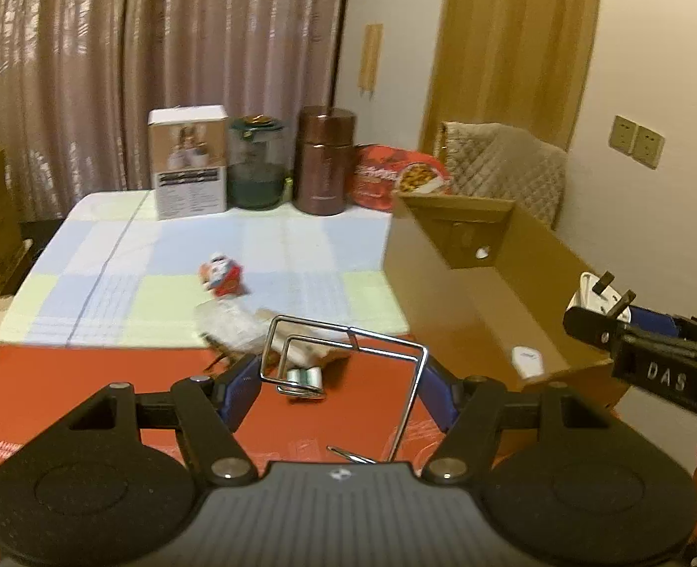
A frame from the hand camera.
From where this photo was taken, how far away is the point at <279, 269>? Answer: 54.4 cm from the camera.
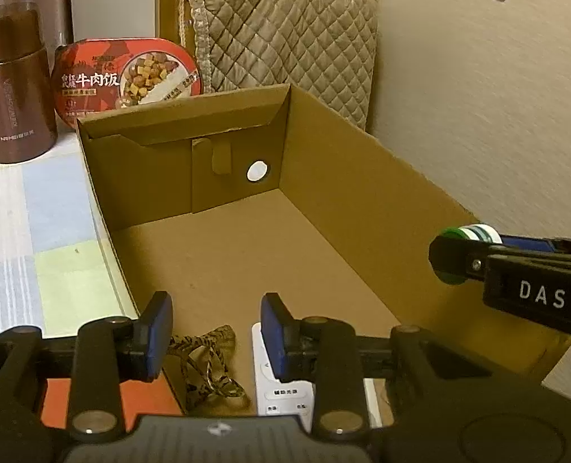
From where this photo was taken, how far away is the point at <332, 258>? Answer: 41.0 cm from the camera.
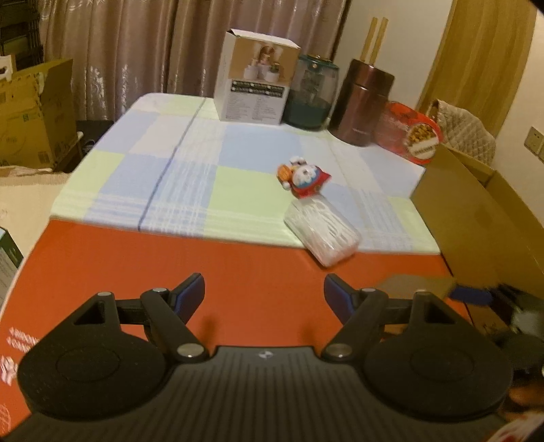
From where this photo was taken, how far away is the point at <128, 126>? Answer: 40.9 cm from the camera.
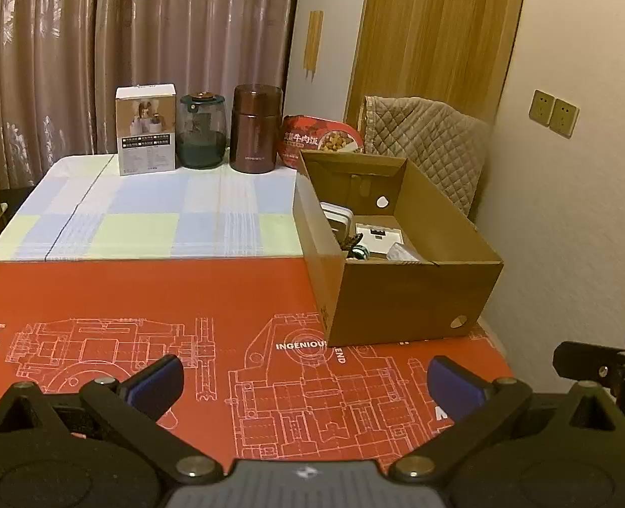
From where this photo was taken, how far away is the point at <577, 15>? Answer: 65.8 cm from the camera.
